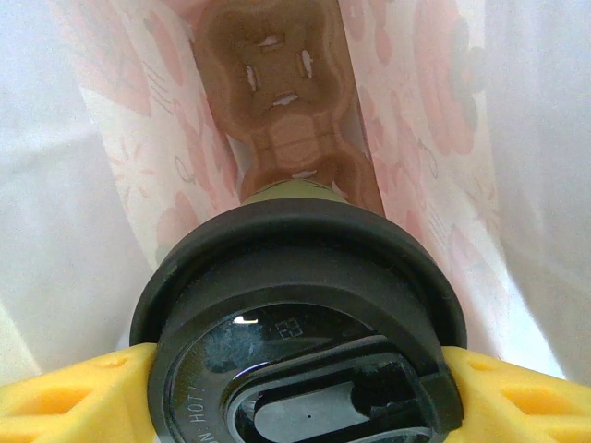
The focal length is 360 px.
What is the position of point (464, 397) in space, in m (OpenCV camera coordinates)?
(0.034, 0.035, 0.073)

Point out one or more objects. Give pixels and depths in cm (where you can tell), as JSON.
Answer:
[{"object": "lid", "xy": [295, 269], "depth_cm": 7.3}, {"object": "takeout coffee", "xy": [295, 318], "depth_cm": 7.4}, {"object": "bag", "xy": [120, 139]}, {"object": "brown cardboard carrier", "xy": [277, 84]}]

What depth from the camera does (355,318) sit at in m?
0.07

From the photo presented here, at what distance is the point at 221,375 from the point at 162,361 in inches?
0.50

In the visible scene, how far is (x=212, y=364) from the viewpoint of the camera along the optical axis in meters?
0.08

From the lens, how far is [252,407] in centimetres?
8.1

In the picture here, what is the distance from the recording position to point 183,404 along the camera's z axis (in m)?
0.08

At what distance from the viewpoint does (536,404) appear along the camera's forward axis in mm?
71

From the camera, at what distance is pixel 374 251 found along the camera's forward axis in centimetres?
8.3

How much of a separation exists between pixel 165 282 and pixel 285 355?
3.1cm

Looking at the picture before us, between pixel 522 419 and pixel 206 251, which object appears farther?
pixel 206 251

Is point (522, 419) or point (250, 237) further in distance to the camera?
point (250, 237)

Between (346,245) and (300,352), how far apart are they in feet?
0.08

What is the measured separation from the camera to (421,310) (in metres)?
0.08

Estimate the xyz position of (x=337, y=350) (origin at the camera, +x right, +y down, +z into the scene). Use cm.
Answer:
(0.9, 2.6, 7.5)

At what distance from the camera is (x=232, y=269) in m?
0.08

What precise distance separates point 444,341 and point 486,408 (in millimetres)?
29
